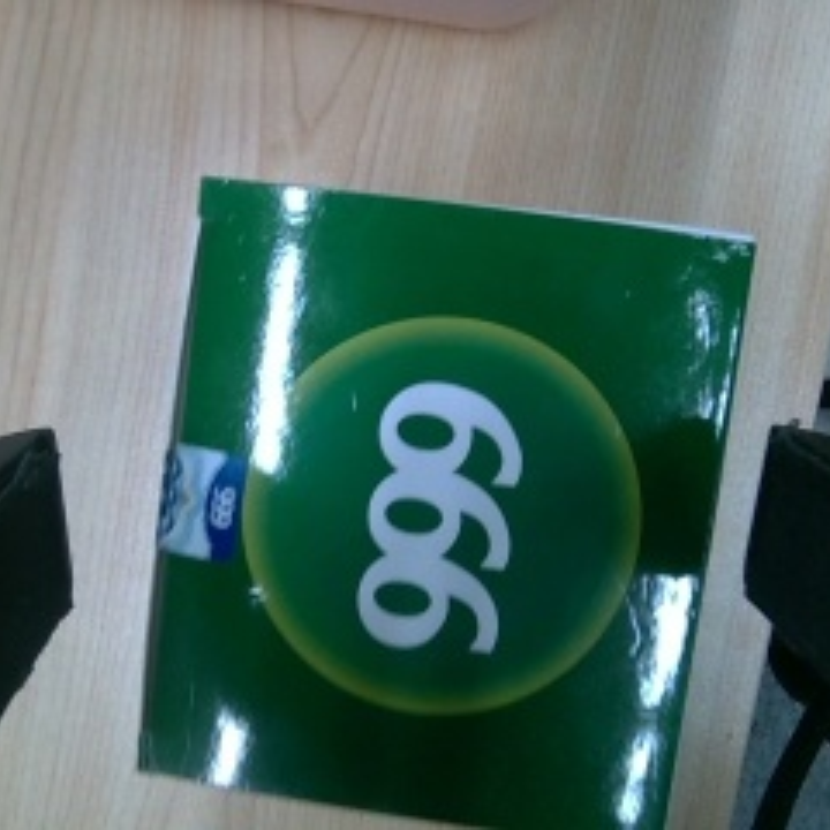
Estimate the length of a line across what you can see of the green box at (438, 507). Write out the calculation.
Real size ≈ 7.3 cm
Edges: (169, 473), (707, 542)
Size in the image = sqrt((707 - 169)^2 + (542 - 473)^2) = 542 px
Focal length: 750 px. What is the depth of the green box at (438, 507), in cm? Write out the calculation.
Distance = focal length * real size / size in the image = 750 * 7.3 / 542 = 10.1 cm
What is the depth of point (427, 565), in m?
0.10
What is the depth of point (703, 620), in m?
0.17
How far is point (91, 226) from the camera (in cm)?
17.8
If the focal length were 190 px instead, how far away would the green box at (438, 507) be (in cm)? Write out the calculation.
Distance = focal length * real size / size in the image = 190 * 7.3 / 542 = 2.6 cm
